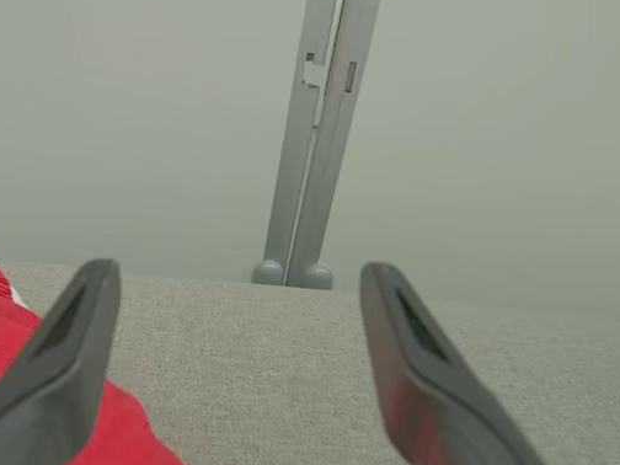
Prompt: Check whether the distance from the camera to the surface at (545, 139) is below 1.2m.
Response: yes

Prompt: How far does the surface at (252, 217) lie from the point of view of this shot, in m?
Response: approx. 0.753m

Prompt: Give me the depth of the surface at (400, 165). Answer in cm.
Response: approx. 75.3cm

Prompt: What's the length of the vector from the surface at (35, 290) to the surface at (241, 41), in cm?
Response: approx. 39.0cm

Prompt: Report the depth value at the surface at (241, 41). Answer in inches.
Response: approx. 26.1in

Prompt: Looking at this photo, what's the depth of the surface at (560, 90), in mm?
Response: approx. 744mm

